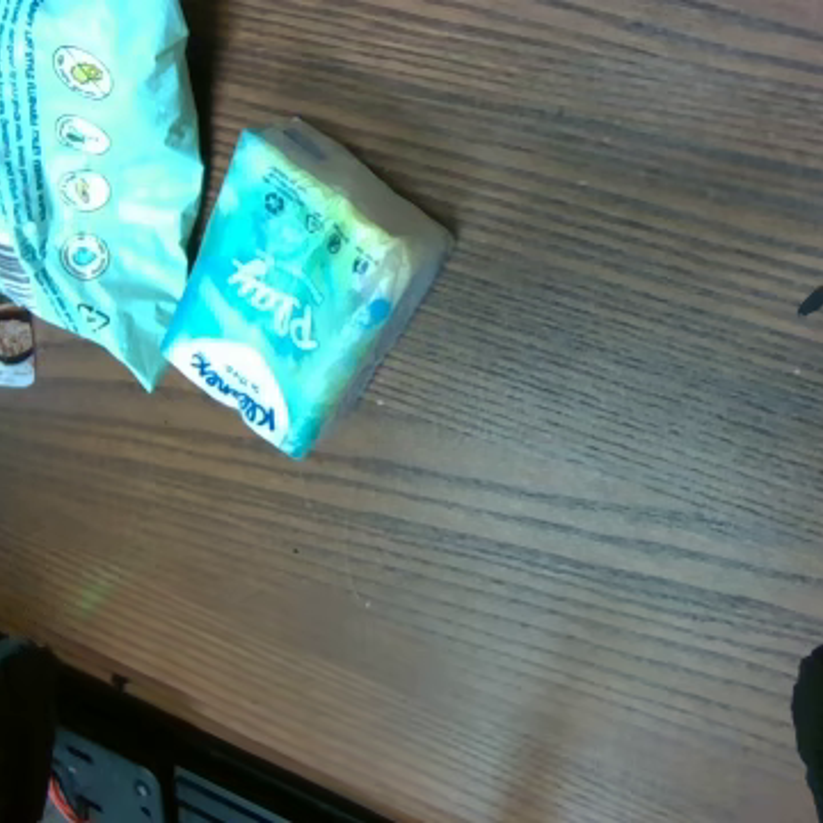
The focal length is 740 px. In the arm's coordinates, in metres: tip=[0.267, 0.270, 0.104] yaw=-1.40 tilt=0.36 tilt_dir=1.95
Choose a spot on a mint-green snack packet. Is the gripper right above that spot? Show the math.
Mint-green snack packet: at (60, 69)
Going straight down, the gripper lands at: (595, 348)
Offset right in the picture ~ -0.120 m
Offset up in the picture ~ 0.063 m
Picture right, in the arm's axes = (cos(yaw), sin(yaw)) = (cos(-1.40), sin(-1.40)) = (0.170, -0.985)
Picture up, in the arm's axes = (-sin(yaw), cos(yaw)) = (0.985, 0.170)
Move = offset right * picture right + offset up * picture up = -0.120 * (0.170, -0.985) + 0.063 * (0.985, 0.170) = (0.042, 0.129) m
Target = tip + move = (0.267, 0.270) + (0.042, 0.129) = (0.309, 0.399) m
Length of the move = sqrt(0.042**2 + 0.129**2) = 0.136 m
Lined up (within 0.02 m)? 0.136 >= 0.02, so no
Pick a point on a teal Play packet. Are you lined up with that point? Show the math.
Teal Play packet: at (323, 252)
Going straight down, the gripper lands at: (595, 348)
Offset right in the picture ~ -0.062 m
Offset up in the picture ~ 0.025 m
Picture right, in the arm's axes = (cos(yaw), sin(yaw)) = (cos(-1.40), sin(-1.40)) = (0.170, -0.985)
Picture up, in the arm's axes = (-sin(yaw), cos(yaw)) = (0.985, 0.170)
Move = offset right * picture right + offset up * picture up = -0.062 * (0.170, -0.985) + 0.025 * (0.985, 0.170) = (0.014, 0.065) m
Target = tip + move = (0.267, 0.270) + (0.014, 0.065) = (0.281, 0.335) m
Length of the move = sqrt(0.014**2 + 0.065**2) = 0.066 m
Lined up (within 0.02 m)? 0.066 >= 0.02, so no
